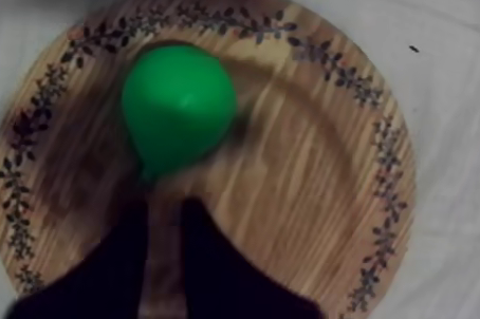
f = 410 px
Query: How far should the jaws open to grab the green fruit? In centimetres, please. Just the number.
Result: 6.3
